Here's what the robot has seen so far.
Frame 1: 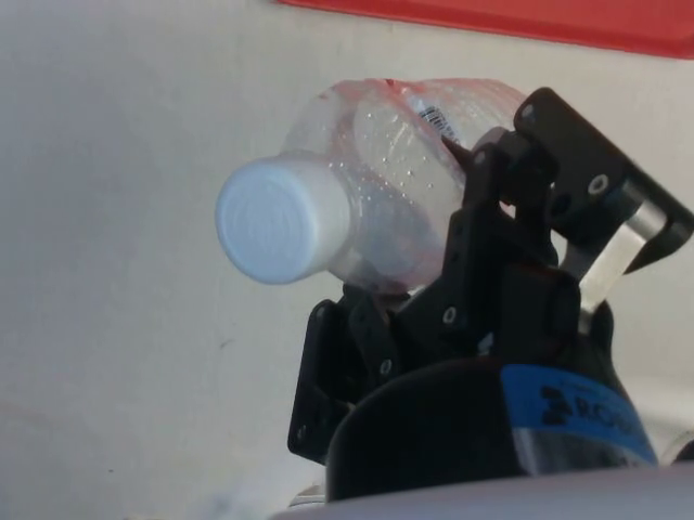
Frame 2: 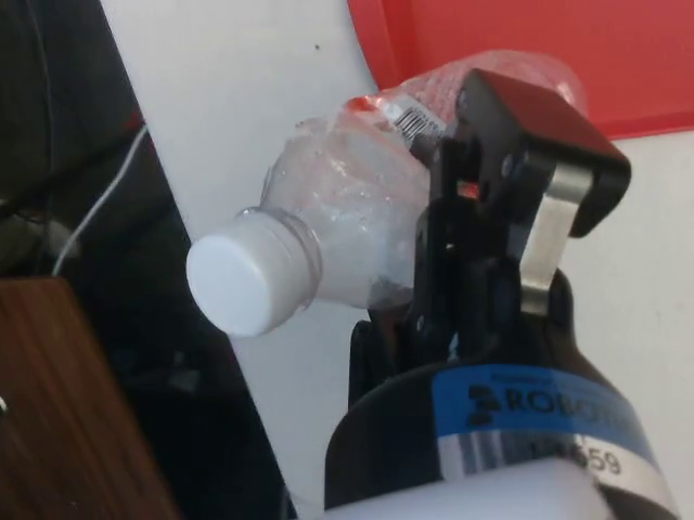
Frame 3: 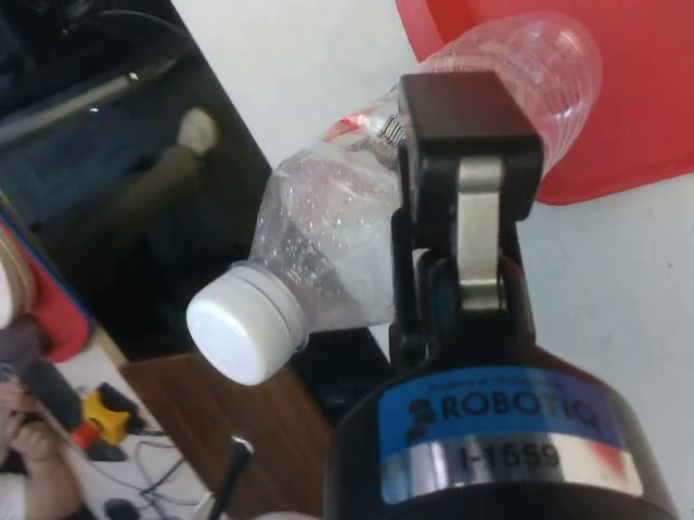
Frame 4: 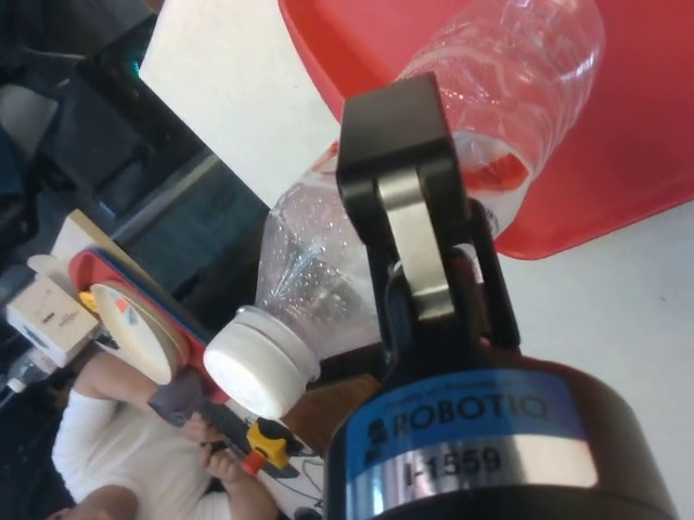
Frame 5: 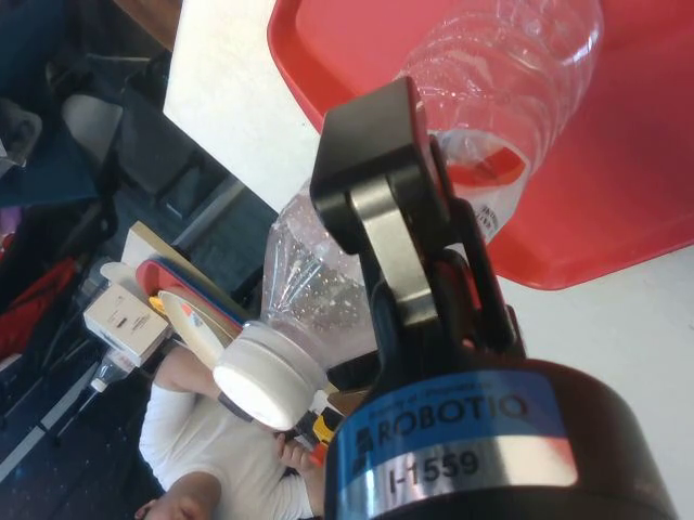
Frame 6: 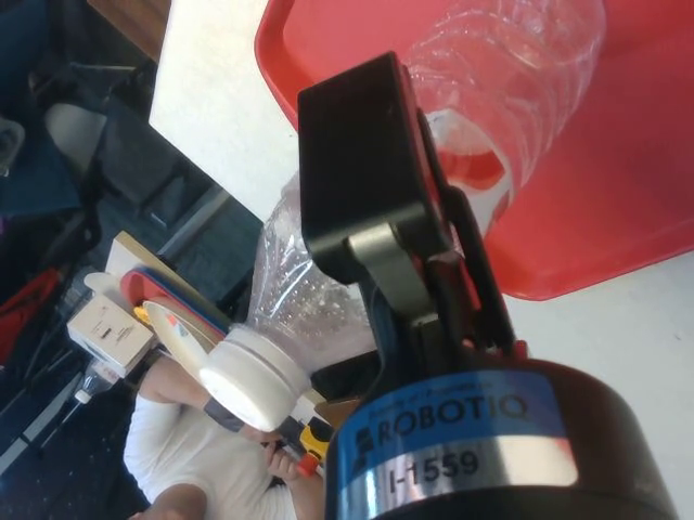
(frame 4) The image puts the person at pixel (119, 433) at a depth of 176.5 centimeters.
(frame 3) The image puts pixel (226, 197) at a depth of 186.5 centimeters.
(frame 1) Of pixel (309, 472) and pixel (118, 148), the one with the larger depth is pixel (309, 472).
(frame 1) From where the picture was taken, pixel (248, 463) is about 72.2 centimeters away.
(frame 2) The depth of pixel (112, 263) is 162.3 centimeters.
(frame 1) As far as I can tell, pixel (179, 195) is 51.1 centimeters from the camera.
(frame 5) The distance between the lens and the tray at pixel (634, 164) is 34.6 centimeters.
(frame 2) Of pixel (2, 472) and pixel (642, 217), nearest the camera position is pixel (642, 217).
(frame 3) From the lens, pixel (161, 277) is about 205.5 centimeters away.
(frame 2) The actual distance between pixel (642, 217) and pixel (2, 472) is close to 90.2 centimeters.
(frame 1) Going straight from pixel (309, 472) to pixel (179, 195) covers 38.0 centimeters.
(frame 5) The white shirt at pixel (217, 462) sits 184.5 centimeters from the camera.
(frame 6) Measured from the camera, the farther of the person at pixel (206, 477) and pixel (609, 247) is the person at pixel (206, 477).
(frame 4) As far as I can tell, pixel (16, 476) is 378.5 centimeters from the camera.
